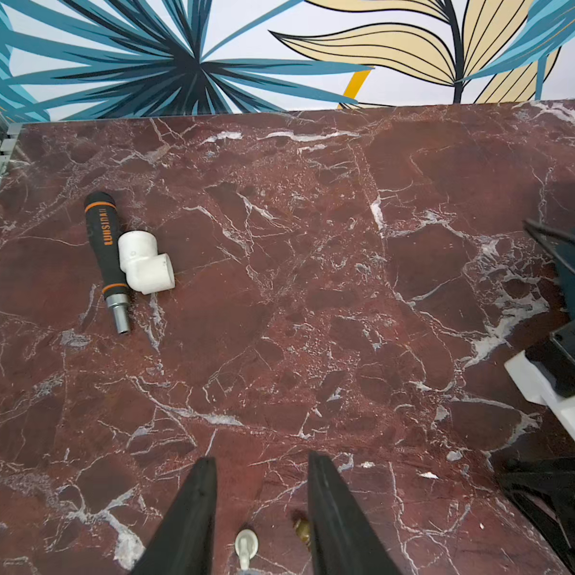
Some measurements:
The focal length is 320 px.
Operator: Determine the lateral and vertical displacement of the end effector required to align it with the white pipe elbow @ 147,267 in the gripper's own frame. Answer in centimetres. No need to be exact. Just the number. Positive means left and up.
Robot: 11, -4
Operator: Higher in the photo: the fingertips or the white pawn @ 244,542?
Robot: the fingertips
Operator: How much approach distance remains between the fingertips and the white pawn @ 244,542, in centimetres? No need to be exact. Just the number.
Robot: 7
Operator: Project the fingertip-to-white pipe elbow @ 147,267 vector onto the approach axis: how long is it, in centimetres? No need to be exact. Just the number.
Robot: 23
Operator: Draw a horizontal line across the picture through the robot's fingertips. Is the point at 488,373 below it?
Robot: no
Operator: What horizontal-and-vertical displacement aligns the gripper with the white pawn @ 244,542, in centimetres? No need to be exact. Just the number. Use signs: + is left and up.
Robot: 1, -18
